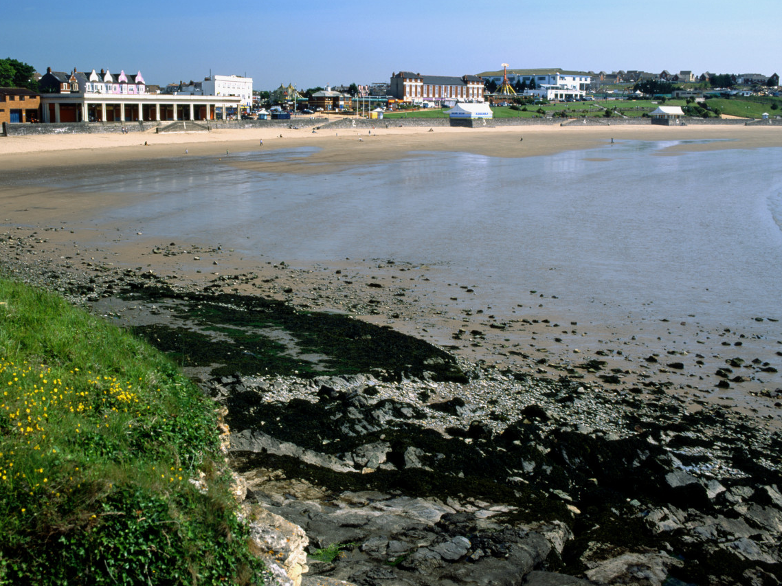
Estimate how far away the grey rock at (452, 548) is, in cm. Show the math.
Endpoints: (439, 555), (470, 542)
Actual span: about 32.8 cm
Span in pixels = sqrt((470 - 439)^2 + (555 - 542)^2) = 34 px
Focal length: about 720 px
Depth = focal length * actual span / span in pixels = 720 * 32.8 / 34 = 694.6 cm
